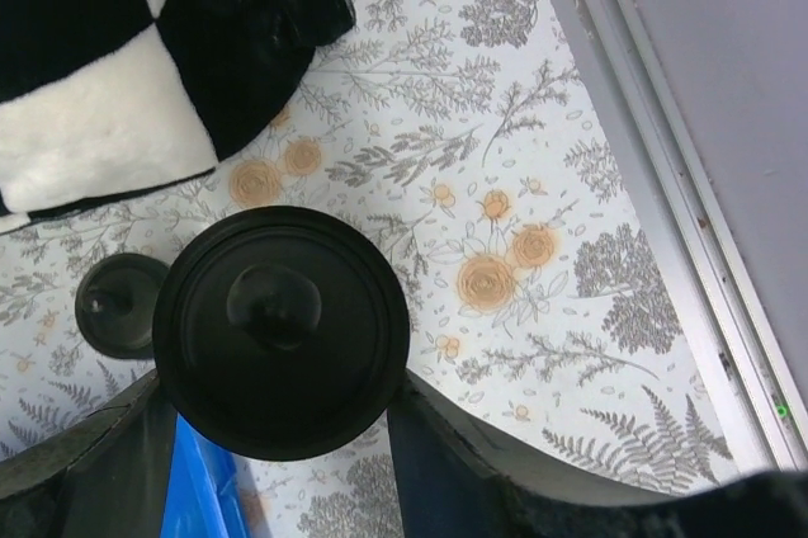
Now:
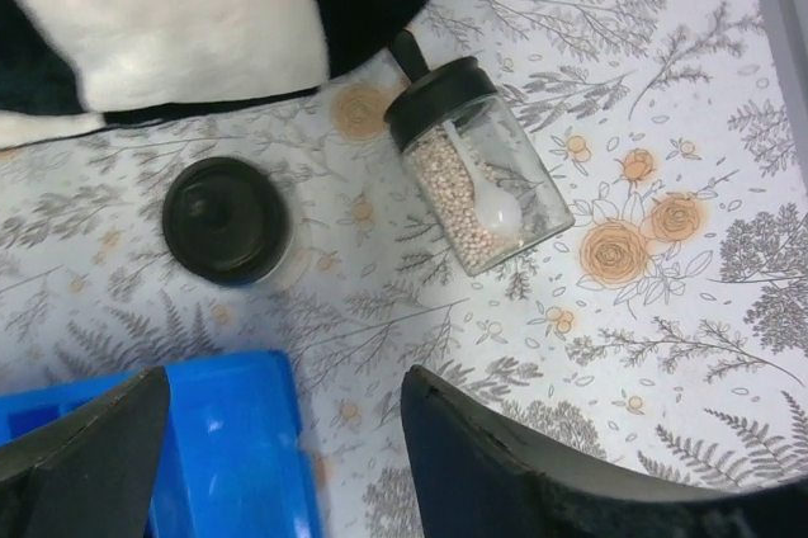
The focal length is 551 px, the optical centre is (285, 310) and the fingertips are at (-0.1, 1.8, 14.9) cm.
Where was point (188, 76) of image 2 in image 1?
[93, 177]
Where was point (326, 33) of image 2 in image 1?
[206, 127]
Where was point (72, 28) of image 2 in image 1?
out of view
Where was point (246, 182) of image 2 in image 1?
[144, 272]
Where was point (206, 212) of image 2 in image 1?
[105, 308]
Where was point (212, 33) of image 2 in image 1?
[104, 144]
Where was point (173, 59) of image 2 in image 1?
[75, 167]
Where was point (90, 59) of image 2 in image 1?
[3, 175]
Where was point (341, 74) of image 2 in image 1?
[232, 154]
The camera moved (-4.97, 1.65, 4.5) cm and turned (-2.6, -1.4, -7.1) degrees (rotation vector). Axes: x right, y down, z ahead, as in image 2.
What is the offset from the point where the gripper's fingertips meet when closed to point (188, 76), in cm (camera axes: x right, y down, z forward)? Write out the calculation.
In image 1: (93, 177)
Lens distortion: small
Without the rotation = (93, 177) rotated by (2.6, 1.4, 7.1) degrees = (125, 129)
Disparity in x = 125 - 188 = -63 px
Pixels from centre = 125 - 285 = -160 px
Depth = (focal length * move right - pixels from centre * move ahead) / disparity = (551 * (-4.97) - (-160) * 4.5) / (-63) = (-2738.47 - (-720)) / (-63) = -2018.47 / (-63) = 32.0 cm
Right of the camera = (x - centre x) * depth / focal length = (188 - 285) * 32.0 / 551 = -5.6 cm
Down from the camera = (y - centre y) * depth / focal length = (76 - 310) * 32.0 / 551 = -13.6 cm
Offset = (right, down, depth) - fingertips = (-5.6, -13.6, 32.0) - (-0.1, 1.8, 14.9) = (-5.5, -15.4, 17.1) cm
Is that point where the fingertips would close? no
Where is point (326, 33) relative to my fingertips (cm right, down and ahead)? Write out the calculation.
In image 1: (206, 127)
Lens distortion: small
Without the rotation = (206, 127) rotated by (2.6, 1.4, 7.1) degrees = (244, 92)
Disparity in x = 244 - 326 = -82 px
Pixels from centre = 244 - 285 = -41 px
Depth = (focal length * move right - pixels from centre * move ahead) / disparity = (551 * (-4.97) - (-41) * 4.5) / (-82) = (-2738.47 - (-184.5)) / (-82) = -2553.97 / (-82) = 31.1 cm
Right of the camera = (x - centre x) * depth / focal length = (326 - 285) * 31.1 / 551 = 2.3 cm
Down from the camera = (y - centre y) * depth / focal length = (33 - 310) * 31.1 / 551 = -15.6 cm
Offset = (right, down, depth) - fingertips = (2.3, -15.6, 31.1) - (-0.1, 1.8, 14.9) = (2.4, -17.4, 16.2) cm
Is that point where the fingertips would close? no
